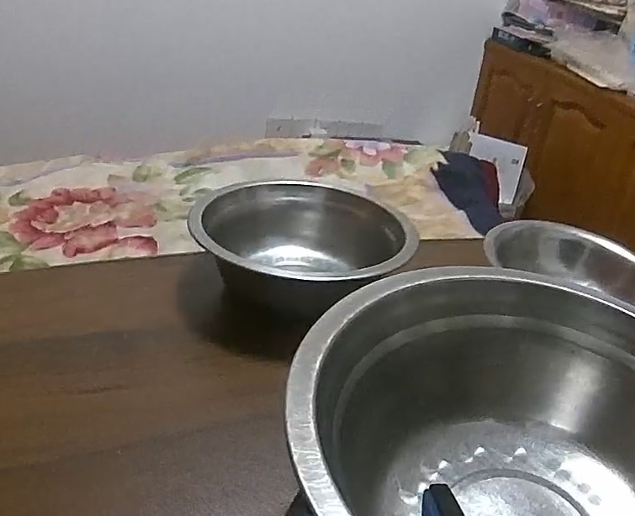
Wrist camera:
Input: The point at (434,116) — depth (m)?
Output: Around 2.258 m.
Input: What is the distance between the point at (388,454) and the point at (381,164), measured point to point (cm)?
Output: Roughly 118.2 cm.
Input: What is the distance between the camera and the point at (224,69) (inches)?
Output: I'd say 77.7 in.
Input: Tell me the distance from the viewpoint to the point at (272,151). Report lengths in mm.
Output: Somewhere near 1345 mm.
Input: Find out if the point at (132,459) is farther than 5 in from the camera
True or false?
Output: True
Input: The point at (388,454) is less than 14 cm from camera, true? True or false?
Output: False
